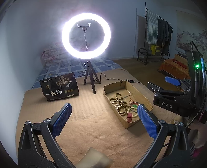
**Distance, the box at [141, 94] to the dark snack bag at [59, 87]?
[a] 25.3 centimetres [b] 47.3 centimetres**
[b] 47.3 centimetres

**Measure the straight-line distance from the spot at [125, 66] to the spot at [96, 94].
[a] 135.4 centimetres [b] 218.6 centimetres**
[a] 135.4 centimetres

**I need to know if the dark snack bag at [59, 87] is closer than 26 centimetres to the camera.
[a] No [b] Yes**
[a] No

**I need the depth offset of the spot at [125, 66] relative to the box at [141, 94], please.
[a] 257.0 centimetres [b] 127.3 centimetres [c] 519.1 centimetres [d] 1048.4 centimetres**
[b] 127.3 centimetres

